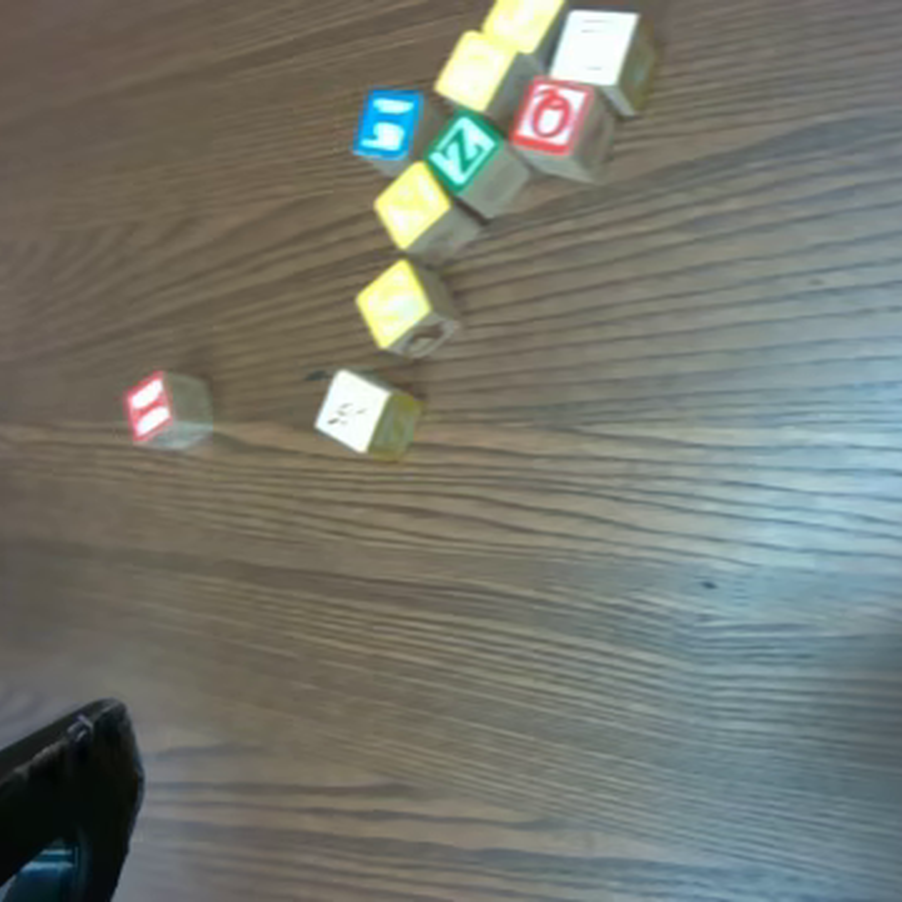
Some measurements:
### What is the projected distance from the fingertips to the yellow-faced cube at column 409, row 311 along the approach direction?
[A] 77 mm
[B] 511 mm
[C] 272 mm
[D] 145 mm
C

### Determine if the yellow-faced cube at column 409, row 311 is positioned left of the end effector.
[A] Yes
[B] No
A

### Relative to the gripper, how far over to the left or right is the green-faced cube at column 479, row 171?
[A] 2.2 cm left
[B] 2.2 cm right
A

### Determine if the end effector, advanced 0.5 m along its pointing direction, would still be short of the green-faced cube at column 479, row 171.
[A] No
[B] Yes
A

